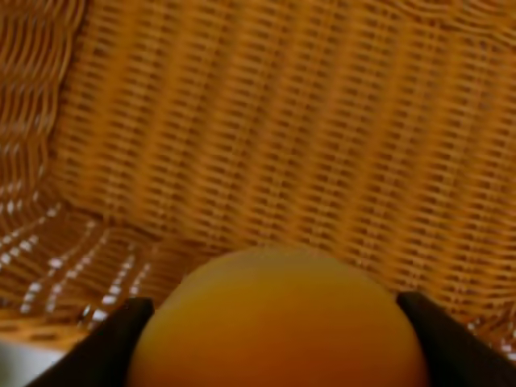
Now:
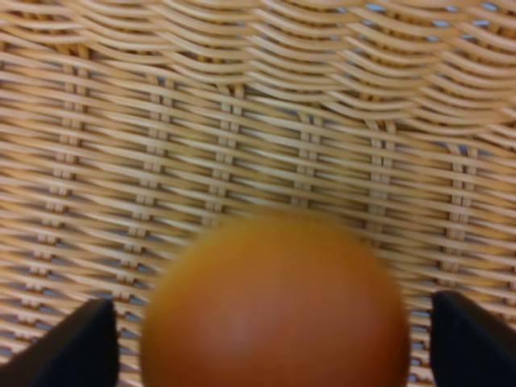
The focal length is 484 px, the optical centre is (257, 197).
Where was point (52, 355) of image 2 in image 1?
on the gripper
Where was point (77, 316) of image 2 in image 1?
on the gripper
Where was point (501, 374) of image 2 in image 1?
on the gripper
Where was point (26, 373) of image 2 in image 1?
on the gripper
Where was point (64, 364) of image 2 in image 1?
on the gripper
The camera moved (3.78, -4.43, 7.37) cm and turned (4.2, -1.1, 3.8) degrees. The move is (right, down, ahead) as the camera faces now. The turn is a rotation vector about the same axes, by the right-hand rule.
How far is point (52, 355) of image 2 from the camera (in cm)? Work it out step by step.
In image 1: it moves with the camera, so can't triangulate
Estimated depth ~ 8.9 cm
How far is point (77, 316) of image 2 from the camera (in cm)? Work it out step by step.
In image 1: it moves with the camera, so can't triangulate
Estimated depth ~ 10.5 cm
